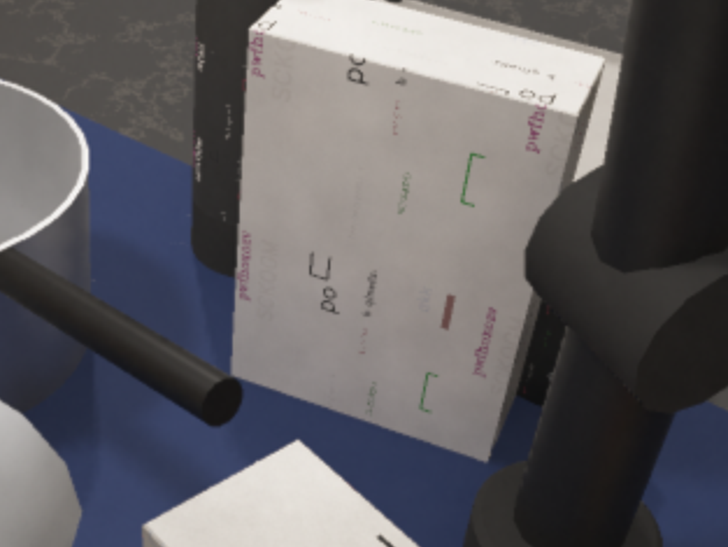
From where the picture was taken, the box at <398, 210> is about 0.586m away.
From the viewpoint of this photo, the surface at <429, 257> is 0.595m away.
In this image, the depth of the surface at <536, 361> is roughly 0.683m.
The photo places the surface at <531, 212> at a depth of 0.561m.
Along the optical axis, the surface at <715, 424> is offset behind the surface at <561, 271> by 0.217m.
